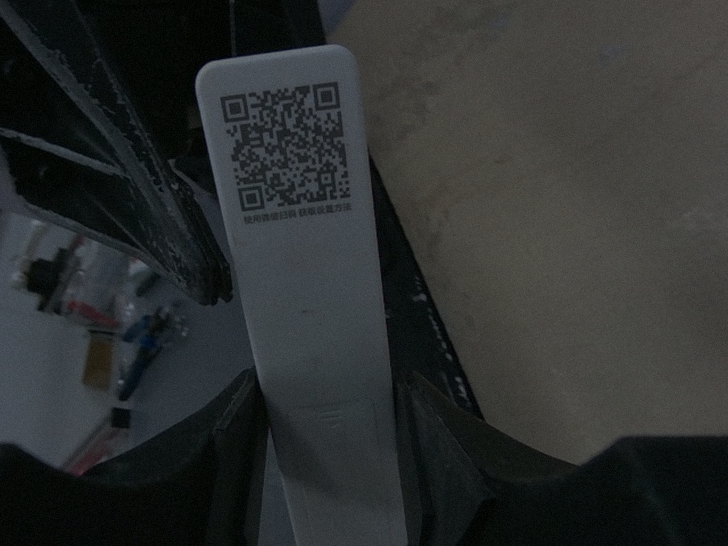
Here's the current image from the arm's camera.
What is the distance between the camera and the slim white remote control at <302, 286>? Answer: 119 millimetres
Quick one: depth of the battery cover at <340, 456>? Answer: 135 millimetres
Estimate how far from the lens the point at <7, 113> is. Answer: 130 millimetres
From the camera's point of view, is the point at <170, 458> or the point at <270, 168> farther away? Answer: the point at <270, 168>
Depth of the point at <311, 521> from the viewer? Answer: 140 millimetres
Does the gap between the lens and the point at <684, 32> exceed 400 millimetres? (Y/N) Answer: N
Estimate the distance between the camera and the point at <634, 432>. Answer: 242 millimetres
